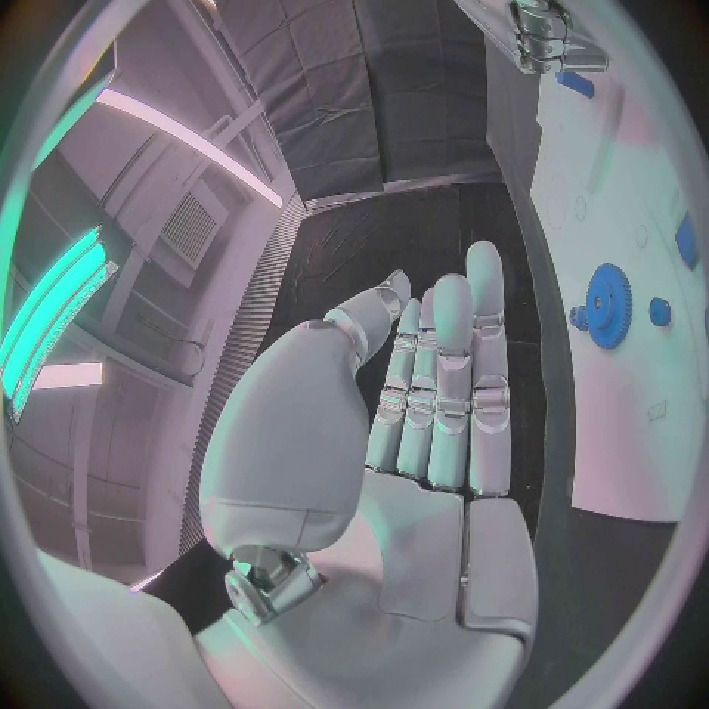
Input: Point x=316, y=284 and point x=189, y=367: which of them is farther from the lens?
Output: Point x=189, y=367
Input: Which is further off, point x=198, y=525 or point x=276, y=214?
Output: Point x=276, y=214
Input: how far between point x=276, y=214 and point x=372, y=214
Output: About 118.4 cm
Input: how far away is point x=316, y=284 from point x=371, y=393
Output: About 62.0 cm
